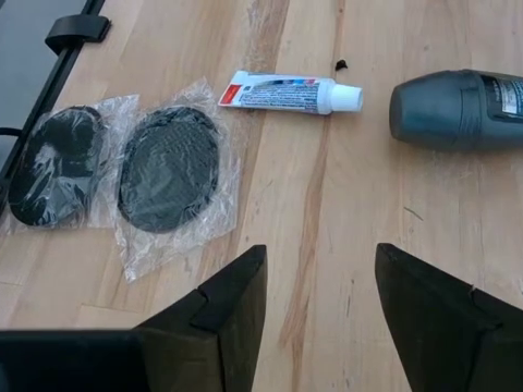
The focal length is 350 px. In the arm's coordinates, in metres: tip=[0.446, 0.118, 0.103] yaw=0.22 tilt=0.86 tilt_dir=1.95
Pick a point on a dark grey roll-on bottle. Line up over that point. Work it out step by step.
Dark grey roll-on bottle: pixel (466, 109)
Spot straight below the gripper: (339, 312)
Offset right in the image ~ 0.076 m
Offset up in the image ~ 0.097 m
Image right, in the arm's axes = (cos(yaw), sin(yaw)) = (cos(0.22), sin(0.22)) = (0.976, 0.218)
Image up, in the arm's axes = (-sin(yaw), cos(yaw)) = (-0.218, 0.976)
Move = offset right * image right + offset up * image up = 0.076 * (0.976, 0.218) + 0.097 * (-0.218, 0.976) = (0.053, 0.111) m
Target = tip + move = (0.446, 0.118) + (0.053, 0.111) = (0.499, 0.229) m
Length of the move = sqrt(0.053**2 + 0.111**2) = 0.123 m
Lined up before the move (within 0.02 m)? 0.123 >= 0.02, so no
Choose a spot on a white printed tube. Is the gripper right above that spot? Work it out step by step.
White printed tube: pixel (304, 94)
Spot straight below the gripper: (339, 312)
Offset right in the image ~ -0.014 m
Offset up in the image ~ 0.137 m
Image right, in the arm's axes = (cos(yaw), sin(yaw)) = (cos(0.22), sin(0.22)) = (0.976, 0.218)
Image up, in the arm's axes = (-sin(yaw), cos(yaw)) = (-0.218, 0.976)
Move = offset right * image right + offset up * image up = -0.014 * (0.976, 0.218) + 0.137 * (-0.218, 0.976) = (-0.044, 0.131) m
Target = tip + move = (0.446, 0.118) + (-0.044, 0.131) = (0.402, 0.249) m
Length of the move = sqrt((-0.044)**2 + 0.131**2) = 0.138 m
Lined up (within 0.02 m)? 0.138 >= 0.02, so no
